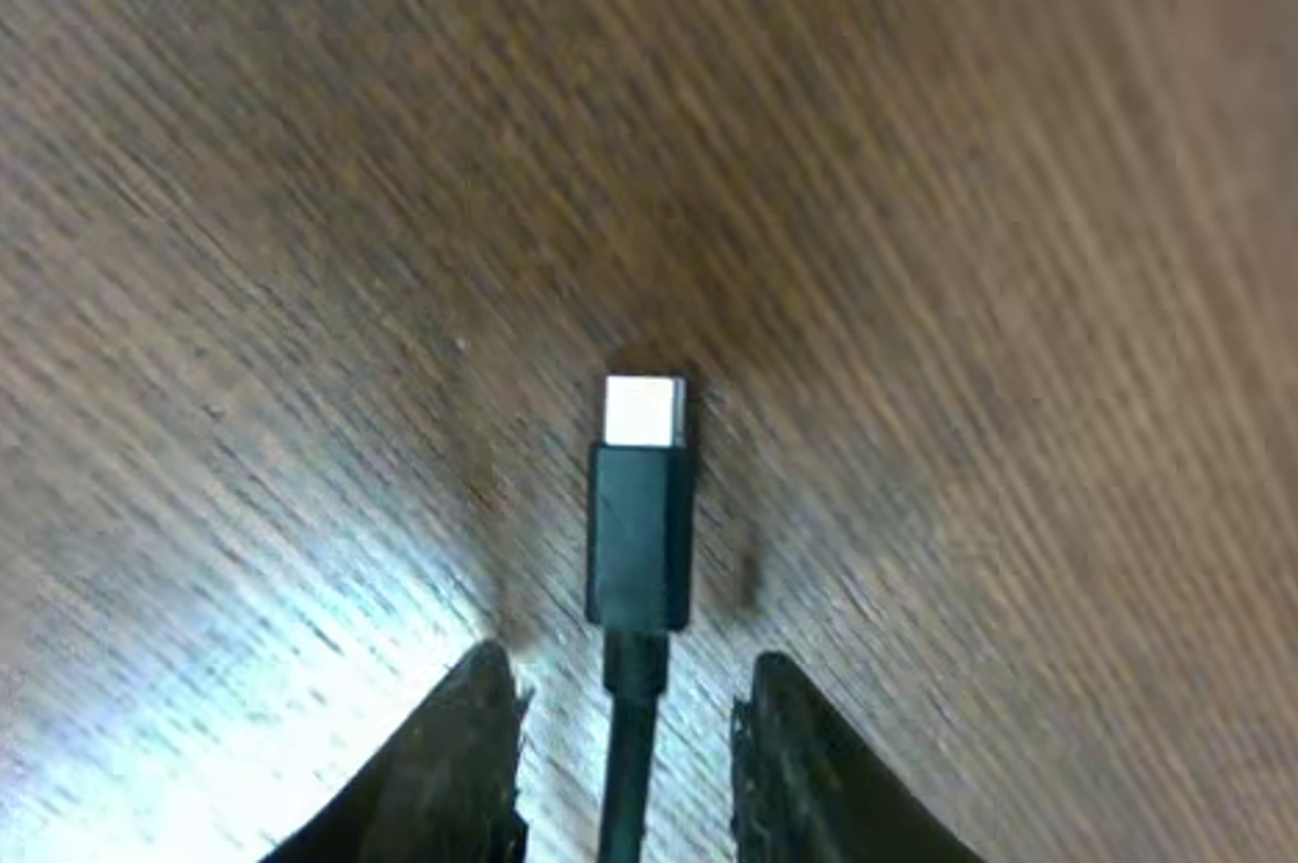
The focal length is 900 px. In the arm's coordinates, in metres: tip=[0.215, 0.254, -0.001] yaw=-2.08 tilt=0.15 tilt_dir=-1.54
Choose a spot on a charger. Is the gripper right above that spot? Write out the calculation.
Charger: at (640, 490)
Spot straight below the gripper: (634, 691)
Error right in the picture ~ 0.000 m
Error up in the picture ~ 0.022 m
Picture right, in the arm's axes = (cos(yaw), sin(yaw)) = (cos(-2.08), sin(-2.08)) = (-0.487, -0.873)
Picture up, in the arm's axes = (-sin(yaw), cos(yaw)) = (0.873, -0.487)
Move = error right * picture right + error up * picture up = 0.000 * (-0.487, -0.873) + 0.022 * (0.873, -0.487) = (0.019, -0.011) m
Target = tip + move = (0.215, 0.254) + (0.019, -0.011) = (0.234, 0.243) m
Length of the move = sqrt(0.019**2 + (-0.011)**2) = 0.022 m
Lined up (within 0.02 m)? 0.022 >= 0.02, so no
